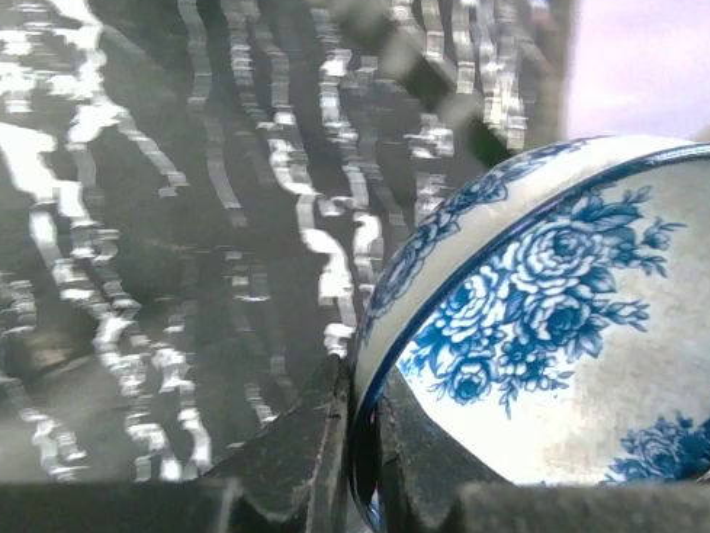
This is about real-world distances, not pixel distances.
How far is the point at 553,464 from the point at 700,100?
0.585m

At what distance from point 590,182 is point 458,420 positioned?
78mm

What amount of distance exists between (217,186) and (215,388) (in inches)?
3.83

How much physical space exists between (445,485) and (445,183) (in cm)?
41.6

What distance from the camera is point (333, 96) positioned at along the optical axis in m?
0.376

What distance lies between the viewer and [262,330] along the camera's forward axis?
32.7 centimetres

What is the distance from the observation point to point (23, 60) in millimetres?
237

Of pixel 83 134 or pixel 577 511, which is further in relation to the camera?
pixel 83 134

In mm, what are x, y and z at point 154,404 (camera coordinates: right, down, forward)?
(-88, 61, 276)

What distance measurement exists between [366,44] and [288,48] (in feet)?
0.245

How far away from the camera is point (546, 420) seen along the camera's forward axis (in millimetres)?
168

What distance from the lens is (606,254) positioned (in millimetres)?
155

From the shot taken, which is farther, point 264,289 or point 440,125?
point 440,125

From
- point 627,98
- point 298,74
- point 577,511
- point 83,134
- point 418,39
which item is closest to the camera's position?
point 577,511

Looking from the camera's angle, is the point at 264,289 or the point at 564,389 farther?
the point at 264,289

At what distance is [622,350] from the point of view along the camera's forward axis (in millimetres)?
168

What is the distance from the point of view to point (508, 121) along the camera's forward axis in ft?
1.701

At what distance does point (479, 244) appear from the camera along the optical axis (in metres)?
0.105

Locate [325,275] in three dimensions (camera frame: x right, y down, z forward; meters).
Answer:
(-0.017, 0.005, 0.367)

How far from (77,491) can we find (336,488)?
5.5cm

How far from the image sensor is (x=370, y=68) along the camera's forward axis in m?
0.406

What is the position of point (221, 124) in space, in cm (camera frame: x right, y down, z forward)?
(-6.5, -6.9, 31.0)

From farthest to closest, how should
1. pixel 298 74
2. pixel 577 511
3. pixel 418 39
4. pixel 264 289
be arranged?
pixel 418 39 → pixel 298 74 → pixel 264 289 → pixel 577 511
